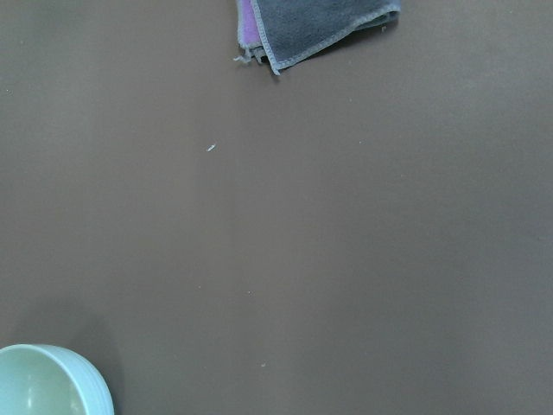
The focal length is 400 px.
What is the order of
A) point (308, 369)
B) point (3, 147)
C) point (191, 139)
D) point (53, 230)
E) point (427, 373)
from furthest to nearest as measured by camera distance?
point (3, 147) > point (53, 230) > point (191, 139) > point (308, 369) > point (427, 373)

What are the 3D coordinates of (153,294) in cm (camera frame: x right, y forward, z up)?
(-10.6, 34.3, -7.6)

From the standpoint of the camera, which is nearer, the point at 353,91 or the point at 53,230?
the point at 353,91

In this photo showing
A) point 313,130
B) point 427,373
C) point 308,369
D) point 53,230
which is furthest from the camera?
point 53,230

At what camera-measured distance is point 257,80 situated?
33.6 centimetres

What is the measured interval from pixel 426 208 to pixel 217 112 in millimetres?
188

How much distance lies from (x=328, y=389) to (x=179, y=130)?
0.244m

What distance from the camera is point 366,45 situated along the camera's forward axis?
31.1 cm

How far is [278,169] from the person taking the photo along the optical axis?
1.053 feet

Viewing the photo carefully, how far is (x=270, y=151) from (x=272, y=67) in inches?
2.66

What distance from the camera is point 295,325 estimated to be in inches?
11.91

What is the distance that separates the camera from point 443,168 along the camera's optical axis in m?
0.284

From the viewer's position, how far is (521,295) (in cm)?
26.0

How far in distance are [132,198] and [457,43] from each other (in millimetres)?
293

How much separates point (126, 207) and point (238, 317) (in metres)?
0.144

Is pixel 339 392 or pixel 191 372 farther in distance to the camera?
pixel 191 372

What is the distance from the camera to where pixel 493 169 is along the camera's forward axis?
0.274 m

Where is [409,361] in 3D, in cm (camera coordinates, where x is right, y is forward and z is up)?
(9.1, 27.6, -10.7)

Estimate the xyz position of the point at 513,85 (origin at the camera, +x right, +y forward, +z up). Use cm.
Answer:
(16.4, 27.6, 8.4)

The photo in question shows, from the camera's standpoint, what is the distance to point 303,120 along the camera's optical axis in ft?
1.048

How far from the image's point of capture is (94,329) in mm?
356

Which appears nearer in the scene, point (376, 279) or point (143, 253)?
point (376, 279)

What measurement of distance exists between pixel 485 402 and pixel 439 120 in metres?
0.193
